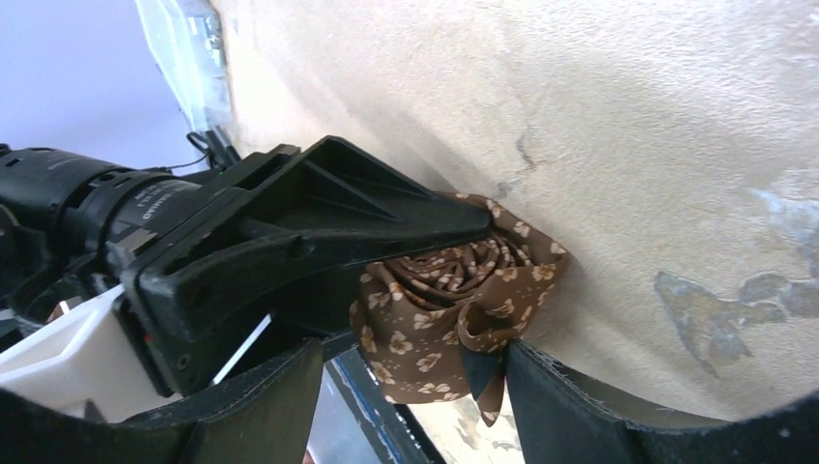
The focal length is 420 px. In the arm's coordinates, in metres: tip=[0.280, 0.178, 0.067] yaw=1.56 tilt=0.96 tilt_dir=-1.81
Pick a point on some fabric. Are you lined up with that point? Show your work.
Fabric: at (447, 302)
Spot straight below the gripper: (526, 278)
Gap right in the image ≈ 0.000 m
Gap up in the image ≈ 0.009 m, ignoring height (the point only appears below the landing spot because of the viewpoint)
Image right, in the arm's axes = (cos(yaw), sin(yaw)) = (cos(1.56), sin(1.56)) = (0.011, 1.000)
Image up, in the arm's axes = (-sin(yaw), cos(yaw)) = (-1.000, 0.011)
Move = gap right * image right + gap up * image up = 0.000 * (0.011, 1.000) + 0.009 * (-1.000, 0.011) = (-0.009, 0.000) m
New position = tip + move = (0.280, 0.178) + (-0.009, 0.000) = (0.271, 0.178) m
Distance to move = sqrt((-0.009)^2 + 0.000^2) = 0.009 m
Lined up (within 0.02 m)? 0.009 < 0.02, so yes
